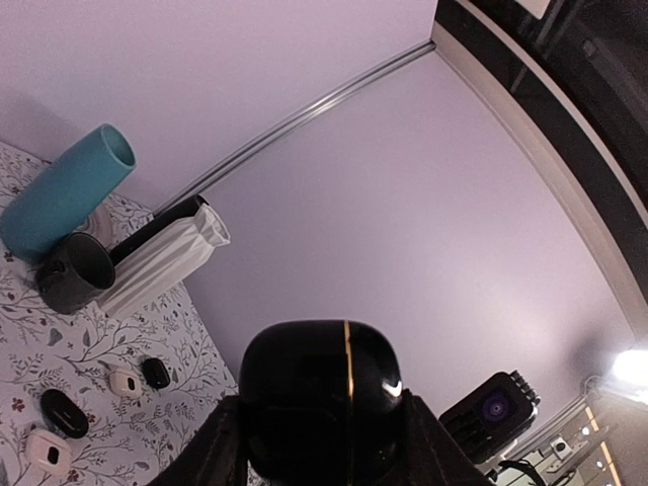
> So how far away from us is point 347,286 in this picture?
about 80.3 centimetres
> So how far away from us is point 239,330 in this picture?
about 82.0 centimetres
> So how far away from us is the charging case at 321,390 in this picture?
about 7.5 centimetres
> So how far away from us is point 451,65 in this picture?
about 88.3 centimetres
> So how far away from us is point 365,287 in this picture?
about 79.6 centimetres
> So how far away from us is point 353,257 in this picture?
about 81.3 centimetres
